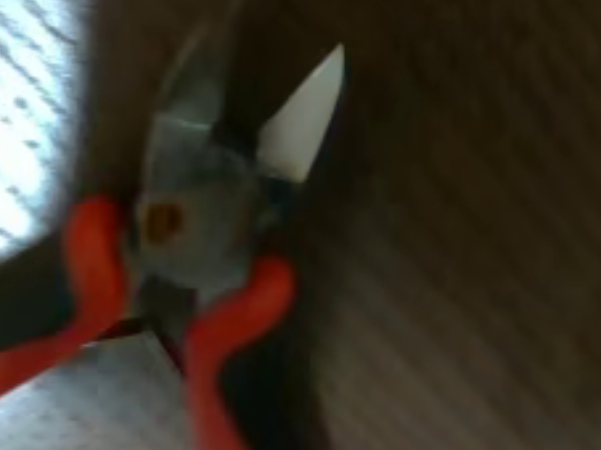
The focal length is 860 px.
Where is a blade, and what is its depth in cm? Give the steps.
Location: (292, 136)
Edge pixels: (273, 176), (329, 54)
Size in pixels = sqrt((329 - 273)^2 + (176 - 54)^2) = 134 px
True size: about 1.3 cm
Distance from the camera = focal length * true size / size in pixels = 860 * 1.3 / 134 = 8.3 cm
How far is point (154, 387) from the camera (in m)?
0.109
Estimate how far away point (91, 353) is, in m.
0.107
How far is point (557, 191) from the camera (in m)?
0.091
